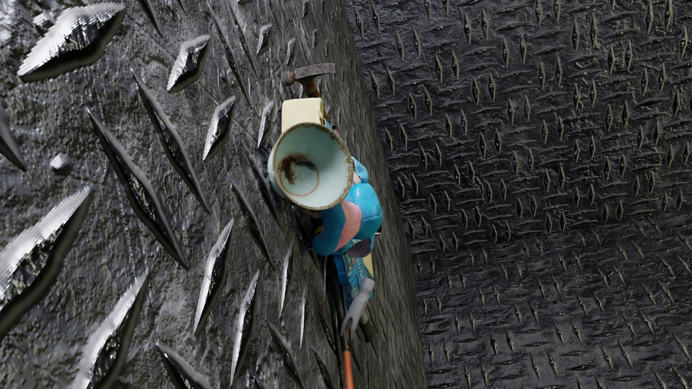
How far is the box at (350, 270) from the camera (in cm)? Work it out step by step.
Edges: (335, 253), (347, 309)
Physical size: about 13.6 cm
Apparent size = sqrt((347 - 335)^2 + (309 - 253)^2) = 57 px
Focal length: about 500 px
Distance from the camera = focal length * physical size / apparent size = 500 * 13.6 / 57 = 119.3 cm
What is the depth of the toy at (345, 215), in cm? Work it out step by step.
Edges: (355, 158), (318, 255)
Physical size: about 21.5 cm
Apparent size = sqrt((355 - 318)^2 + (255 - 158)^2) = 104 px
Distance from the camera = focal length * physical size / apparent size = 500 * 21.5 / 104 = 103.4 cm
